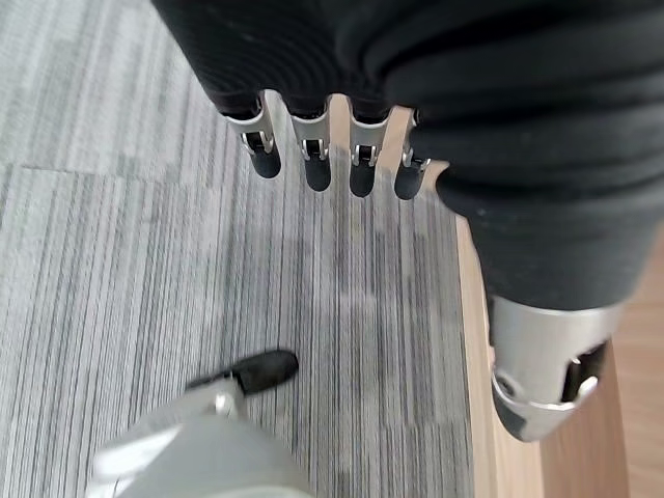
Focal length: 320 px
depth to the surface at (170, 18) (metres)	0.06
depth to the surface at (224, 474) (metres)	0.18
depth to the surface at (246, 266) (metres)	0.60
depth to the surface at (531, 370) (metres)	0.10
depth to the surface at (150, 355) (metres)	0.53
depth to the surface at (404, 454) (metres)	0.61
